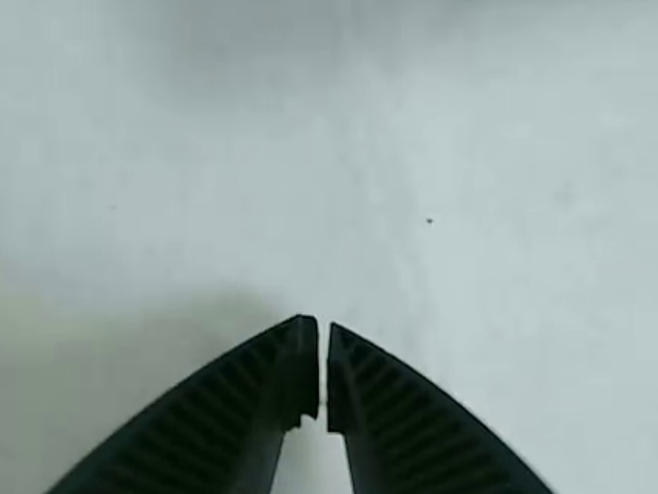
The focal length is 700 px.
**Question:** Looking at this photo, is the point at <186, 274> or the point at <378, 391> farther from where the picture was taken? Answer in a sentence.
**Answer:** Between the point at <186, 274> and the point at <378, 391>, the greater distance from the camera belongs to the point at <186, 274>.

**Question:** Say how far the point at <364, 233> is from the point at <378, 391>. Answer in a sentence.
**Answer:** The distance from the point at <364, 233> to the point at <378, 391> is 4.0cm.

**Question:** Estimate the camera's range to the point at <364, 233>. Answer in a sentence.
**Answer:** The point at <364, 233> has a depth from the camera of 14.2cm.

**Question:** From the camera, how far is the point at <621, 325>? Answer in a sentence.
**Answer:** The distance from the camera to the point at <621, 325> is 14.5cm.

**Question:** What's the depth to the point at <609, 120>? Answer in a sentence.
**Answer:** From where the picture was taken, the point at <609, 120> is about 14.9cm away.

**Question:** Please tell me the depth of the point at <250, 75> as seen from the camera. Answer in a sentence.
**Answer:** The distance from the camera to the point at <250, 75> is 14.3cm.

**Question:** depth of the point at <534, 6>
Answer in a sentence.
**Answer:** The distance from the camera to the point at <534, 6> is 14.9cm.

**Question:** Measure the point at <534, 6> to the point at <186, 274>, straight line. Answer in a sentence.
**Answer:** As the crow flies, the point at <534, 6> to the point at <186, 274> is 9.3cm.

